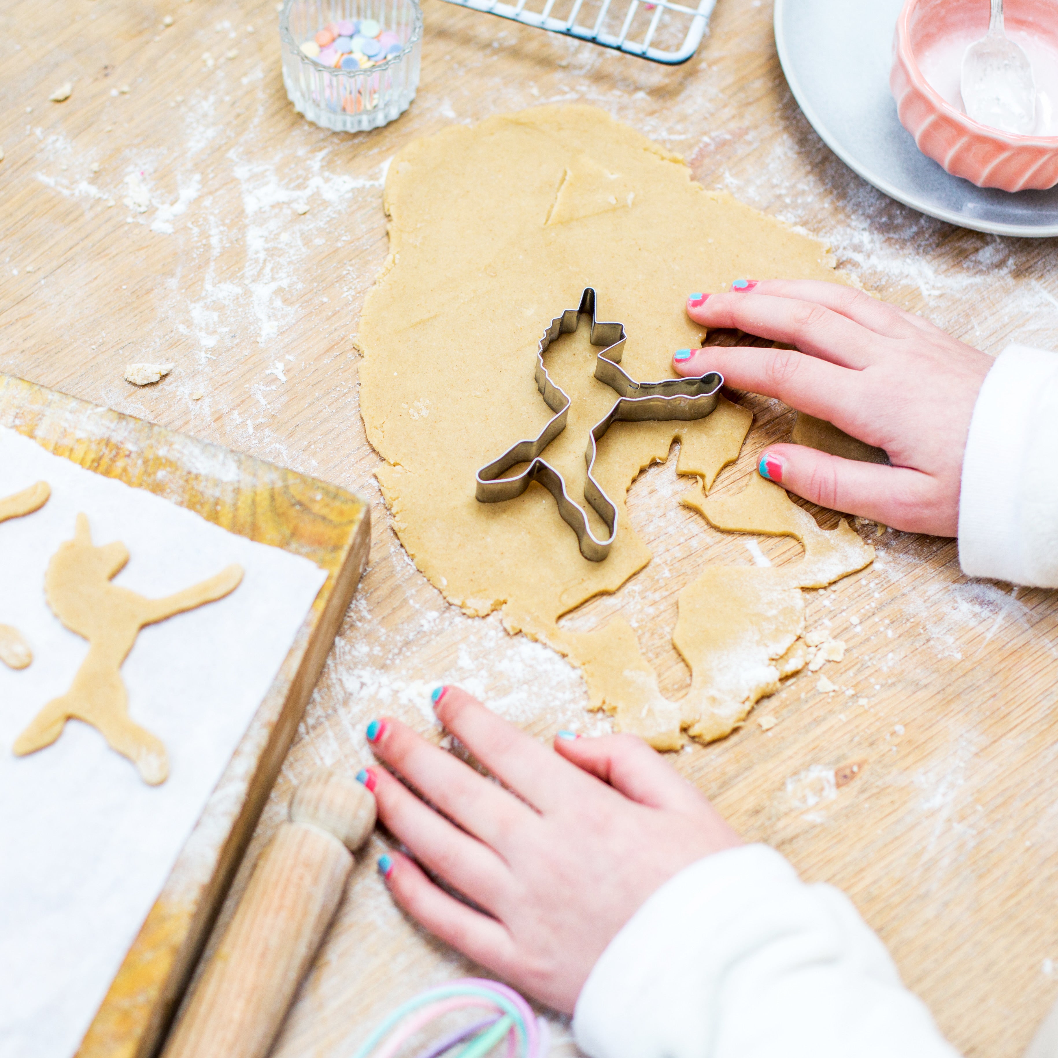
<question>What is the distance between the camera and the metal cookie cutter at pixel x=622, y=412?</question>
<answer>0.540 metres</answer>
